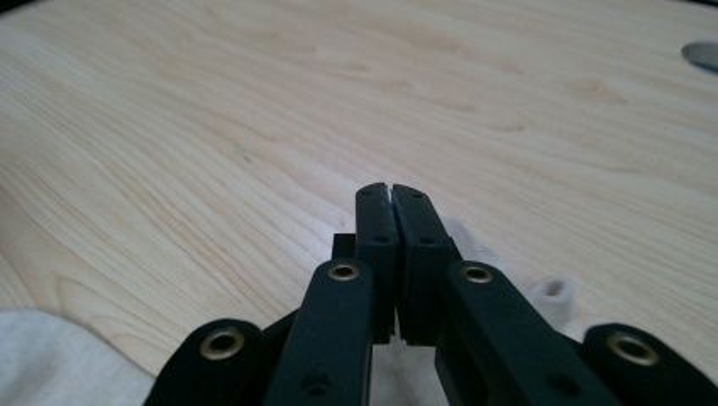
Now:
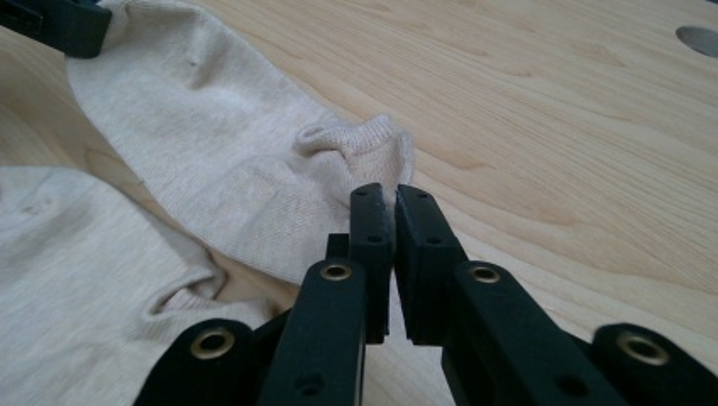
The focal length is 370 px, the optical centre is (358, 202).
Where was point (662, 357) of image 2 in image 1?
on the gripper
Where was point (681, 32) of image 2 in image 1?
[688, 50]
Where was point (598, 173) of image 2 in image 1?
[604, 245]
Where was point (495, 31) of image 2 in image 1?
[480, 78]
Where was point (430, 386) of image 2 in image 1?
out of view
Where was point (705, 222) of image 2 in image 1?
out of view
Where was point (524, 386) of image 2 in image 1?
on the gripper
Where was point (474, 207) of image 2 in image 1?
hidden
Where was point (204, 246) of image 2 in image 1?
hidden
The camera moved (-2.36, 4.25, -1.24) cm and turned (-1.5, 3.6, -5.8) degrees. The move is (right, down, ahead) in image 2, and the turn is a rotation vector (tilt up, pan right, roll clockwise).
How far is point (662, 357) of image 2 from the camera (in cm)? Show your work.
Same point in image 1: it moves with the camera, so can't triangulate
Depth by eye: about 5.4 cm
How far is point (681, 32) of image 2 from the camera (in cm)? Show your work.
Same point in image 1: (688, 50)
Lens distortion: small
Without the rotation = (688, 50) rotated by (1.5, -3.6, 5.8) degrees = (665, 79)
Shift in y = 79 - 32 = 47 px
Pixels from centre = 79 - 202 = -123 px
Depth = (focal length * move down - pixels from centre * move ahead) / shift = (370 * 4.25 - (-123) * (-1.24)) / 47 = (1572.5 - 152.52) / 47 = 1419.98 / 47 = 30.2 cm
